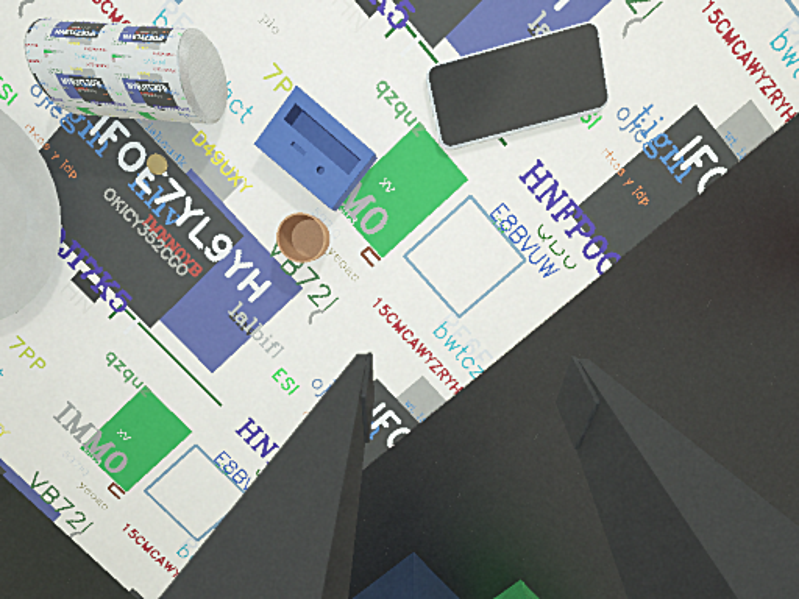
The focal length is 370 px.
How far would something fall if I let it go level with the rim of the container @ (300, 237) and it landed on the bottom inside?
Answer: About 2.8 cm.
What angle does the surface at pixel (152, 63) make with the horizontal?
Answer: About 7 degrees.
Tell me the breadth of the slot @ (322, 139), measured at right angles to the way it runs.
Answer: About 1.7 cm.
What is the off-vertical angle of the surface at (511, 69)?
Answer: About 90 degrees.
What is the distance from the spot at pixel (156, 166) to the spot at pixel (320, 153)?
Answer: About 15.8 cm.
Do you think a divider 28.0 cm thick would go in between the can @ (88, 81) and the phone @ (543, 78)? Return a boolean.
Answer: False
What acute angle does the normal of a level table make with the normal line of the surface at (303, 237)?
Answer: About 0 degrees.
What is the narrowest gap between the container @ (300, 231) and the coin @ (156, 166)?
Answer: About 12.6 cm.
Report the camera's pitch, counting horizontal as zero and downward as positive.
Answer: About 81 degrees.
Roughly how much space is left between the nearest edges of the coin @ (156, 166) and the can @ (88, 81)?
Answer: About 3.0 cm.
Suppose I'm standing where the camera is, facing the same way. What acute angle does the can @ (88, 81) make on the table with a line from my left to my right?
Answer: About 5 degrees.
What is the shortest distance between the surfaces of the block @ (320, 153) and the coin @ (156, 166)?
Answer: About 9.1 cm.
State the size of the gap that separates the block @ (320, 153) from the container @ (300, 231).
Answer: About 1.3 cm.
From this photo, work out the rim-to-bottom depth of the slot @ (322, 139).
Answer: About 1.9 cm.
